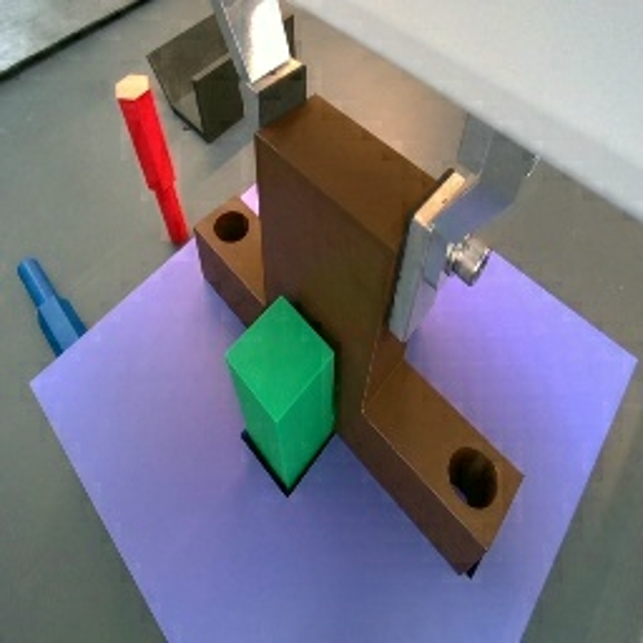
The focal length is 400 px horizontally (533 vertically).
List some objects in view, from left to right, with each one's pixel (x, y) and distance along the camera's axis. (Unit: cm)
blue peg: [61, 325], 26.0 cm
red peg: [134, 94], 23.6 cm
purple square board: [144, 408], 19.7 cm
dark gray metal bracket: [197, 74], 40.2 cm
green block: [282, 370], 14.4 cm

